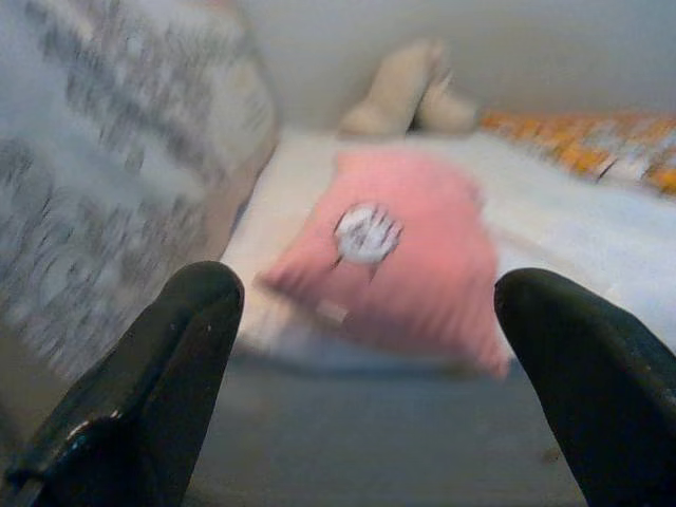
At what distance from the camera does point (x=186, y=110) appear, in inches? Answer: around 26.1 inches
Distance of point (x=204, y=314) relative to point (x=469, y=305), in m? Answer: around 0.409 meters
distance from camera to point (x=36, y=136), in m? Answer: around 0.389 meters
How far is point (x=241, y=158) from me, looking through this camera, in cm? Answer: around 84.9 centimeters
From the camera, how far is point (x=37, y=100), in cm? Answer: around 40.2 centimeters
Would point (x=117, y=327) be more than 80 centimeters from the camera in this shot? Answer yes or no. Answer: no
